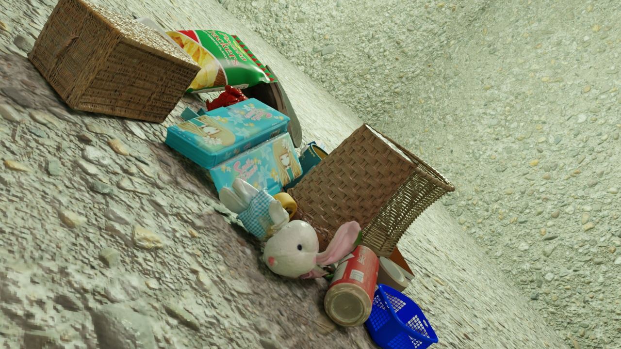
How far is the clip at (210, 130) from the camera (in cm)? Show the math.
Edges: (182, 112), (229, 146)
Actual size across the line of sight ≈ 10.9 cm
Size in pixels = sqrt((229 - 182)^2 + (146 - 112)^2) = 58 px
Focal length ≈ 450 px
Distance = focal length * actual size / size in pixels = 450 * 10.9 / 58 = 84.6 cm
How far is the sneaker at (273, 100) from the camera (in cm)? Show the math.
Edges: (242, 89), (298, 147)
Actual size across the line of sight ≈ 18.8 cm
Size in pixels = sqrt((298 - 242)^2 + (147 - 89)^2) = 81 px
Distance = focal length * actual size / size in pixels = 450 * 18.8 / 81 = 104.4 cm
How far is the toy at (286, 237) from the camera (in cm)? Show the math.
Edges: (218, 194), (357, 245)
Actual size across the line of sight ≈ 20.5 cm
Size in pixels = sqrt((357 - 218)^2 + (245 - 194)^2) = 148 px
Distance = focal length * actual size / size in pixels = 450 * 20.5 / 148 = 62.3 cm
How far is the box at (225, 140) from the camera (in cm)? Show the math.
Edges: (165, 142), (293, 142)
Actual size across the line of sight ≈ 21.3 cm
Size in pixels = 293 - 165 = 128 px
Distance = focal length * actual size / size in pixels = 450 * 21.3 / 128 = 74.9 cm
